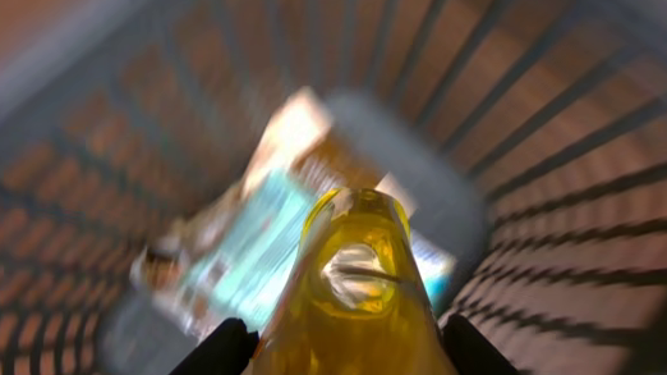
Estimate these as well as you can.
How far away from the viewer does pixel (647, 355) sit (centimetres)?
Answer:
It's roughly 17.1 cm from the lens.
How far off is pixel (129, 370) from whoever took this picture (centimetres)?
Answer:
The depth is 36.5 cm.
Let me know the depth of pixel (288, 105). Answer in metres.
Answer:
The camera is 0.383 m from pixel (288, 105).
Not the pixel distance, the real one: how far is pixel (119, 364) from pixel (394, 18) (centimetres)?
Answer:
They're about 37.4 cm apart.
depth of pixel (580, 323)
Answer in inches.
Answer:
Pixel (580, 323) sits about 8.6 in away.
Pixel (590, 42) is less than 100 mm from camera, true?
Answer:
No
